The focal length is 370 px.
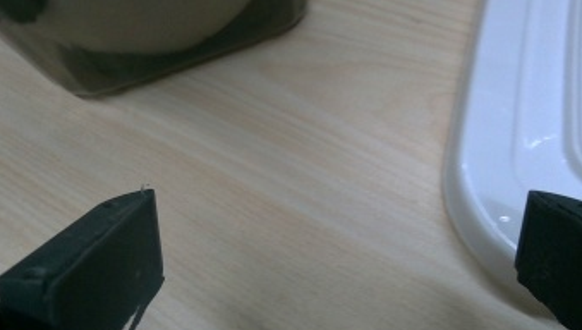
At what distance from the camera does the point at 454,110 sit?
0.146 meters

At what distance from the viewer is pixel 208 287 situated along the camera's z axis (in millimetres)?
122

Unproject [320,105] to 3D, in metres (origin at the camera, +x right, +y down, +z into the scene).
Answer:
(0.012, -0.024, 0.155)

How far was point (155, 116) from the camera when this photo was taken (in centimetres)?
16.3

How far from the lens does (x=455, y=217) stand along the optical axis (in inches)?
4.77

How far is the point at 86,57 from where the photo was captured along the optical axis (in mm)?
149

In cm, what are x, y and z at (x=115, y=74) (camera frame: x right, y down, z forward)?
(-7.3, -3.8, 16.0)

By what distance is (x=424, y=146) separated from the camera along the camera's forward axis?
0.456ft

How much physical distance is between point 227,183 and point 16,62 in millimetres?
137

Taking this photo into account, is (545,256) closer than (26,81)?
Yes

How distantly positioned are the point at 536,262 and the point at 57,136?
17.8cm

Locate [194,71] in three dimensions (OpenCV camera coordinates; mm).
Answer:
(-44, -43, 174)

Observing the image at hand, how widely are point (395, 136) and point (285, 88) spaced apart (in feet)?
0.169

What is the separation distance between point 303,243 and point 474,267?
55 mm

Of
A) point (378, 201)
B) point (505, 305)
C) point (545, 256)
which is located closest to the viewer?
point (545, 256)

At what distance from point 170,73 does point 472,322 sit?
157 millimetres

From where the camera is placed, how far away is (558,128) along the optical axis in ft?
0.442

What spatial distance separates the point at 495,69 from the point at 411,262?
0.080 meters

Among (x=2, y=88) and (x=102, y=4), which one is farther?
(x=2, y=88)

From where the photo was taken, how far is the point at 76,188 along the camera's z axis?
5.85 inches

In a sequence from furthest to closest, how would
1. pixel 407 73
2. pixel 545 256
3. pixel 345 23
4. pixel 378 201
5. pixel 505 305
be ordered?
pixel 345 23, pixel 407 73, pixel 378 201, pixel 505 305, pixel 545 256

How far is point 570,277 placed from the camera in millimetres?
68

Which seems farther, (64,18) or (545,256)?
(64,18)
